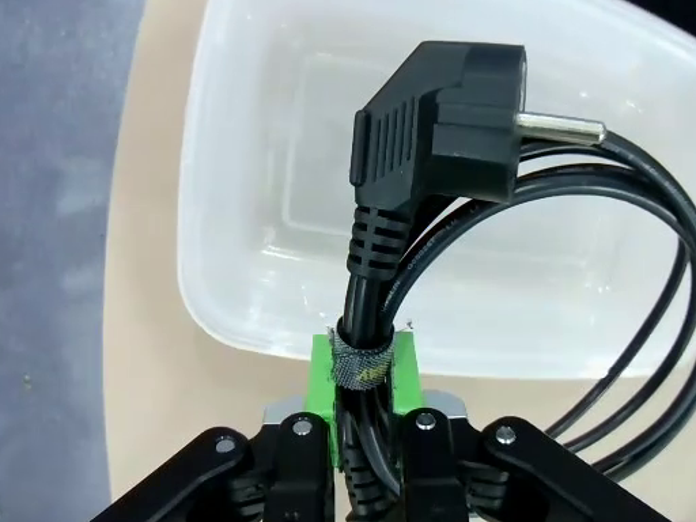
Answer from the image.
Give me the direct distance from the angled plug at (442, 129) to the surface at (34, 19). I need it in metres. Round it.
roughly 1.42 m

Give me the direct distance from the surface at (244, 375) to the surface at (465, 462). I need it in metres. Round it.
roughly 0.29 m

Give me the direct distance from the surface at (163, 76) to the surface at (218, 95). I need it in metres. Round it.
roughly 0.11 m

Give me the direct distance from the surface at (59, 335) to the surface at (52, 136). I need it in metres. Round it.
roughly 0.56 m

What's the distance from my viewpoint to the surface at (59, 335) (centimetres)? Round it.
The surface at (59, 335) sits about 124 cm away.

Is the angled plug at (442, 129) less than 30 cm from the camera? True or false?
True

